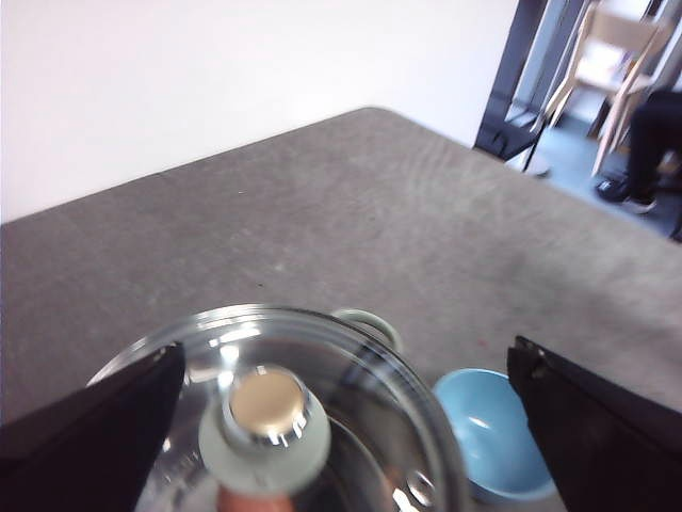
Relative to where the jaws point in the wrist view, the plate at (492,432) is 249 mm down.
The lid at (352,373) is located 247 mm from the end effector's fingertips.
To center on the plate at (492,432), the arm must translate right.
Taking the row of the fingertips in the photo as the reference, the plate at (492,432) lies below it.
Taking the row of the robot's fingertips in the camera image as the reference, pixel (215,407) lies below it.
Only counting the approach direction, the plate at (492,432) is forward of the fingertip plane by 262 mm.
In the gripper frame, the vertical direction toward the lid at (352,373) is down.
